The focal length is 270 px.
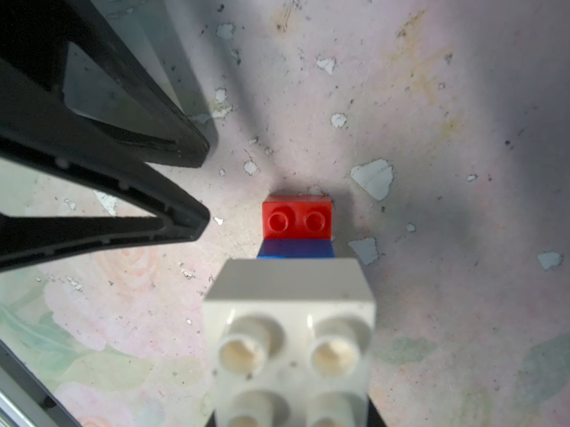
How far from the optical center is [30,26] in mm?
94

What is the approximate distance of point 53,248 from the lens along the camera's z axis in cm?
8.4

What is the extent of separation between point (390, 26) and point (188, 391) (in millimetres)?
222

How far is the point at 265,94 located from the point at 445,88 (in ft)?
0.276

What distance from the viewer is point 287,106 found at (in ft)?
0.445

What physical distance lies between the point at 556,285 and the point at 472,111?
3.91 inches

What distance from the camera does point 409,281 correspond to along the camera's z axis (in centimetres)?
14.8

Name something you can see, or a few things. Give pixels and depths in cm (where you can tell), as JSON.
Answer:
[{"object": "red brick", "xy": [297, 219], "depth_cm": 12.4}, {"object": "white brick", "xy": [290, 347]}]

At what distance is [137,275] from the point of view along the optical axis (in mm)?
159

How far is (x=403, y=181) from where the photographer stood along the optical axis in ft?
0.455

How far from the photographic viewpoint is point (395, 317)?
0.153 m

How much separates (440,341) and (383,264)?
5.7 cm

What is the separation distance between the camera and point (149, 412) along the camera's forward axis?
0.586 ft

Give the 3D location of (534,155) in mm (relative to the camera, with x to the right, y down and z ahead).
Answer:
(120, -26, 132)

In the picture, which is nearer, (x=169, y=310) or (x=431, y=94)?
(x=431, y=94)

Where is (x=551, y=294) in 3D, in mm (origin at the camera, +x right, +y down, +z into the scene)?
(144, 41, 145)

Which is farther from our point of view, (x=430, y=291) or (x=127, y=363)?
(x=127, y=363)
